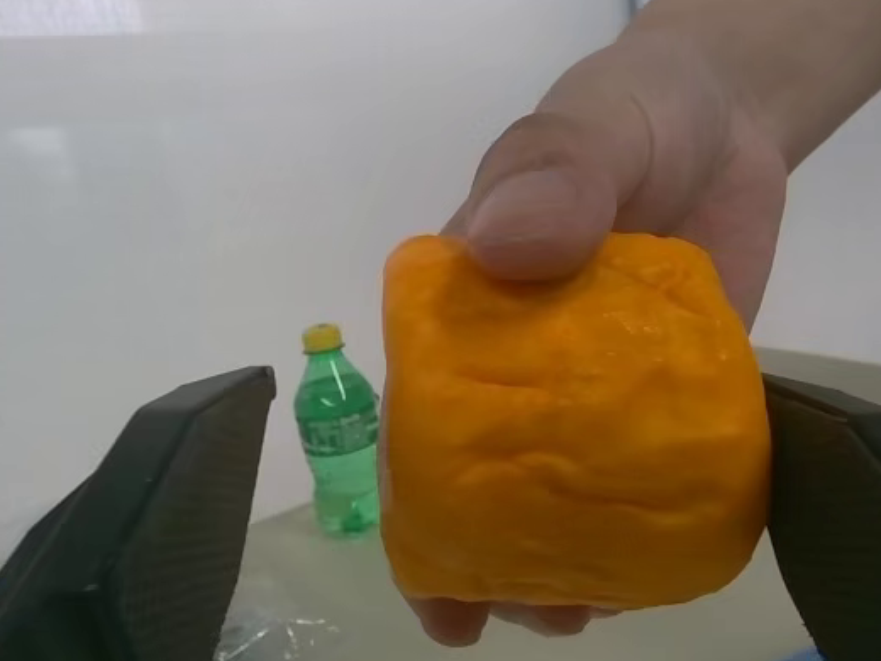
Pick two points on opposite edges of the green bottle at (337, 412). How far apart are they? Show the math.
Real size ≈ 16.5 cm
Endpoints: (337, 326), (337, 534)
Size in the image = 534 - 326 = 208 px
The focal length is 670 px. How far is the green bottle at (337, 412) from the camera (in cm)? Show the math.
Distance from the camera = focal length * real size / size in the image = 670 * 16.5 / 208 = 53.1 cm
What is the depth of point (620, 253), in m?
0.10
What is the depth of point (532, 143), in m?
0.10
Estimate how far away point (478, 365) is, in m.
0.09
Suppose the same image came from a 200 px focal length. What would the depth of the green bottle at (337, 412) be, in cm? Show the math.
Distance from the camera = focal length * real size / size in the image = 200 * 16.5 / 208 = 15.9 cm
